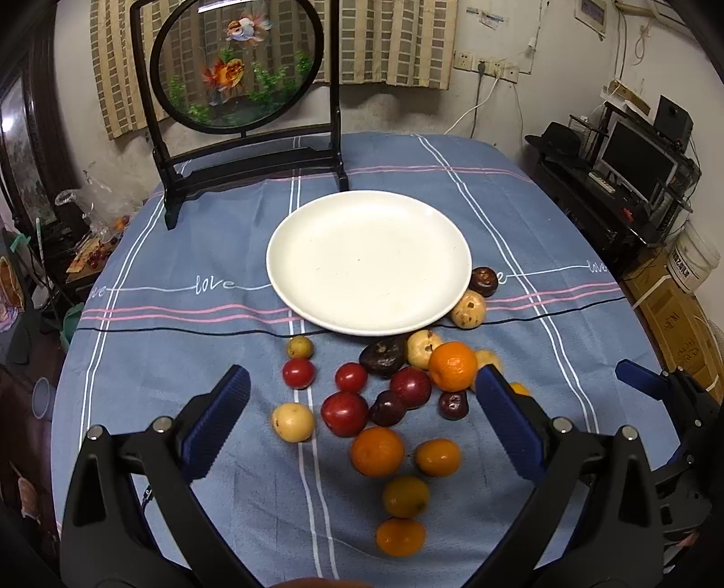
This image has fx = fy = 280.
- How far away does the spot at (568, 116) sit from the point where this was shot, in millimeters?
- 953 millimeters
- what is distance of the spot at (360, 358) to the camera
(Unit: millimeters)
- 264 millimeters
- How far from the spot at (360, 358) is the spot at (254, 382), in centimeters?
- 11.1 centimeters
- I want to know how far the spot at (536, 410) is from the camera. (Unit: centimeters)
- 7.2 centimeters
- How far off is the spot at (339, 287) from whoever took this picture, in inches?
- 13.1 inches
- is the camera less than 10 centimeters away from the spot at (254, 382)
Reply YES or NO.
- NO
